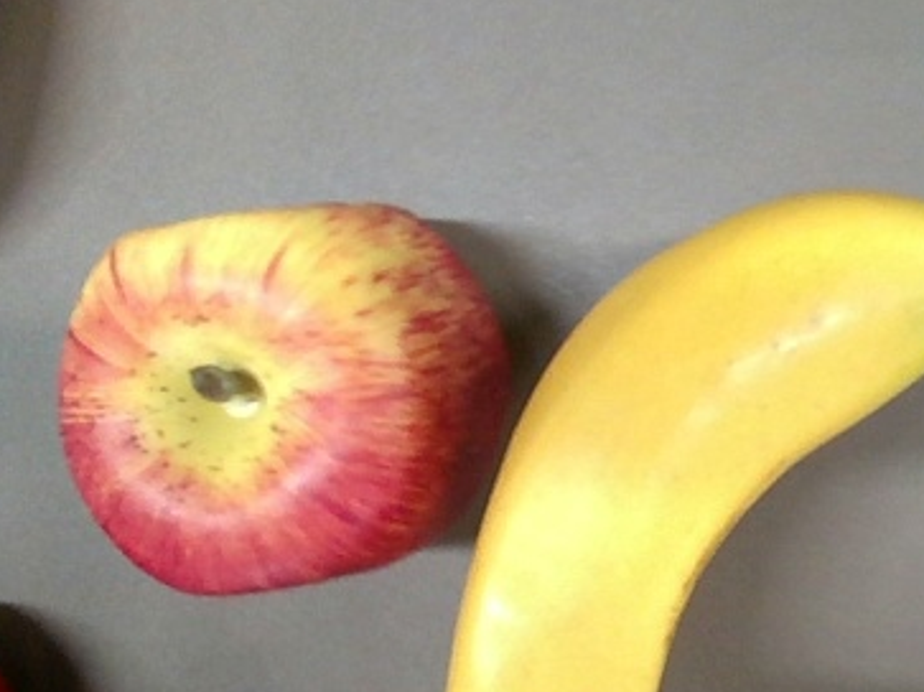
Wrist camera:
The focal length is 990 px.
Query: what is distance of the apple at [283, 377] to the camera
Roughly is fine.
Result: About 0.15 meters.
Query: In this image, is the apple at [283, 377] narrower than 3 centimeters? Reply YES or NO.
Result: NO.
